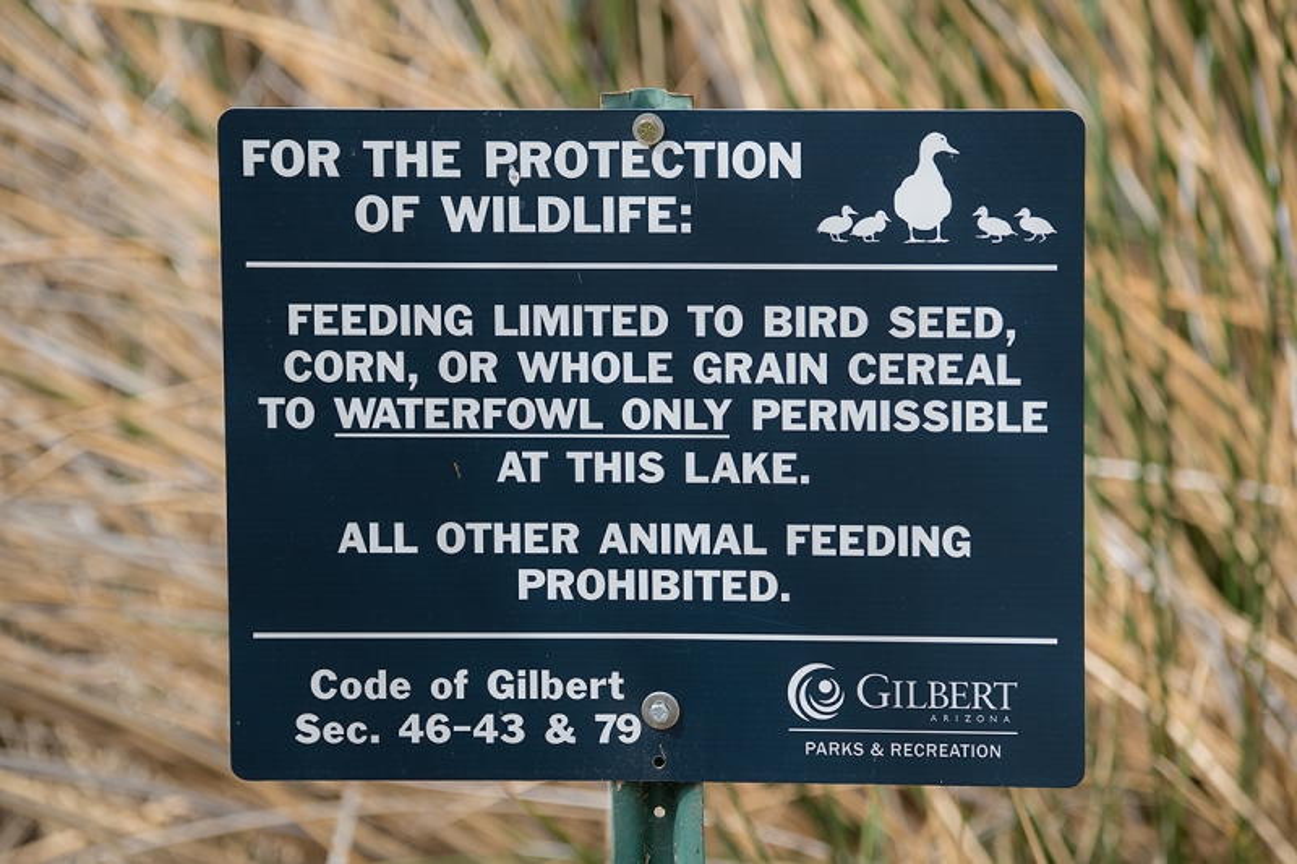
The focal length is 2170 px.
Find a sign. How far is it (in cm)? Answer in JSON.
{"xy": [654, 448], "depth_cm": 118.8}
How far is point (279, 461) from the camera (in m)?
1.20
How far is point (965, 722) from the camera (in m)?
1.19
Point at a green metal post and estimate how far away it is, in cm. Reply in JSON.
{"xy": [657, 822], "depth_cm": 122.7}
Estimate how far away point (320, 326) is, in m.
1.20
